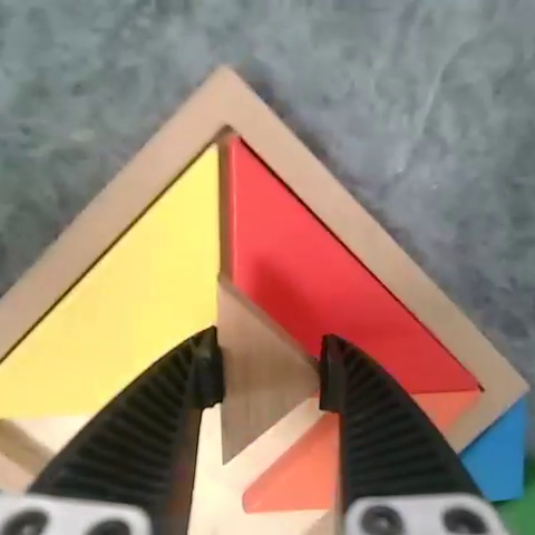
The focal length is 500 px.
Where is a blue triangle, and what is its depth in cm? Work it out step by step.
Position in the image: (493, 459)
Edges: (469, 446), (524, 450)
Apparent size = √((524 - 469)² + (450 - 446)²) = 55 px
Real size ≈ 1.7 cm
Depth = focal length × real size / apparent size = 500 × 1.7 / 55 = 15.5 cm
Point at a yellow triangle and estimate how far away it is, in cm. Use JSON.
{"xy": [146, 298], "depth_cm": 12.6}
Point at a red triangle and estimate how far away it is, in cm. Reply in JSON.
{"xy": [292, 266], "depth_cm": 12.7}
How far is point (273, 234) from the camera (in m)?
0.125
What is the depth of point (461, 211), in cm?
14.0
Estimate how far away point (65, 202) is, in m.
0.128
